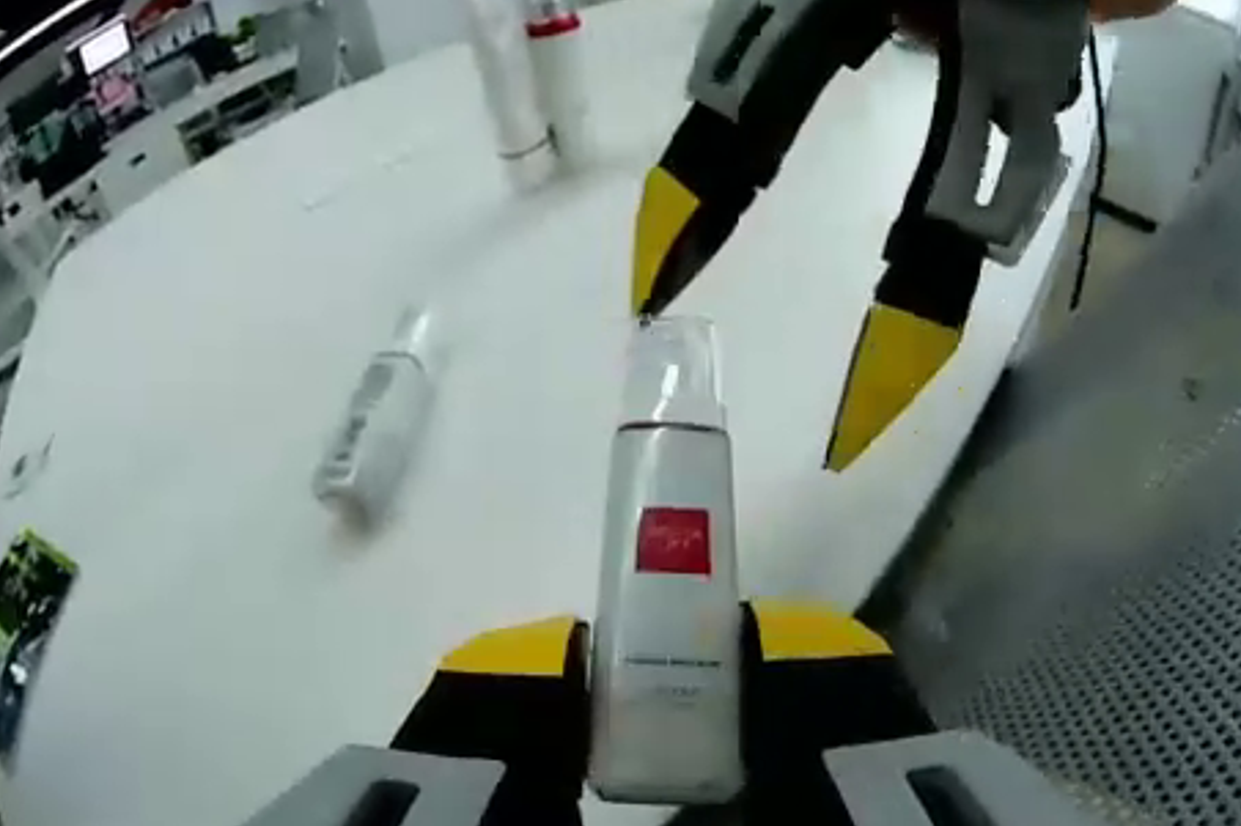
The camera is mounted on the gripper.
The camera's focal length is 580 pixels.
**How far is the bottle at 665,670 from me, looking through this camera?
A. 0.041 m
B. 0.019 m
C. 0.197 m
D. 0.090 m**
D.

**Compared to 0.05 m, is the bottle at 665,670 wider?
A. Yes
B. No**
B.

